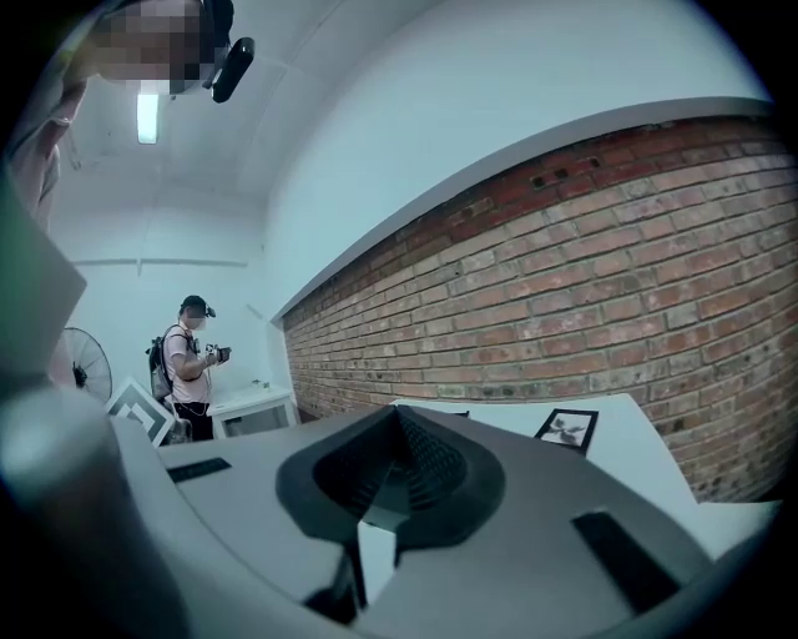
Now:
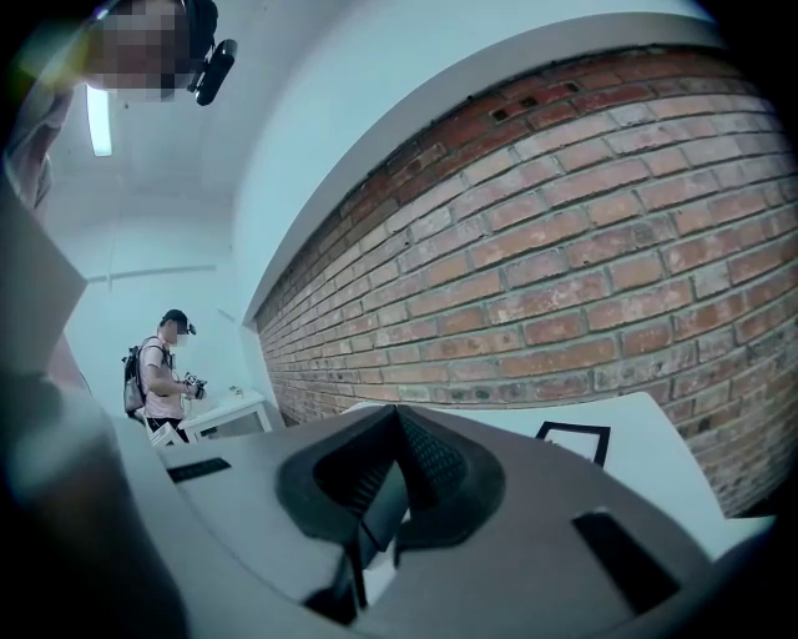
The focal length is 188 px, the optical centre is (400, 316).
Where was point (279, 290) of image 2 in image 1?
[319, 295]
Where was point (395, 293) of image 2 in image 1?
[444, 311]
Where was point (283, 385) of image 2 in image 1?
[308, 382]
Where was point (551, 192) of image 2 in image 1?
[568, 250]
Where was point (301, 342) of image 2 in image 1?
[339, 344]
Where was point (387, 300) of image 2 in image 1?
[435, 315]
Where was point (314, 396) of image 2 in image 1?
[346, 393]
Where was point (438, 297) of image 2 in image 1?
[479, 317]
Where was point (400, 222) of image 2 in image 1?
[452, 256]
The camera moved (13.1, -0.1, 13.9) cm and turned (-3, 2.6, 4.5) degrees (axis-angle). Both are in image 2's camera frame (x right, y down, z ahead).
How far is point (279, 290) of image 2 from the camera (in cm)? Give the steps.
Same point in image 1: (319, 295)
Lens distortion: too large to triangulate
Depth by eye ~ 106.7 cm
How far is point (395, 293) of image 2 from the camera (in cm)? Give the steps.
Same point in image 1: (444, 311)
Lens distortion: small
Without the rotation = (444, 311) rotated by (3, -2.6, -4.5) degrees = (434, 298)
Disparity in x = 434 - 395 = 39 px
Pixels from centre = 434 - 400 = 34 px
Depth = (focal length * move right - pixels from centre * move ahead) / disparity = (188 * 13.1 - 34 * 13.9) / 39 = (2462.8 - 472.6) / 39 = 1990.2 / 39 = 51.0 cm
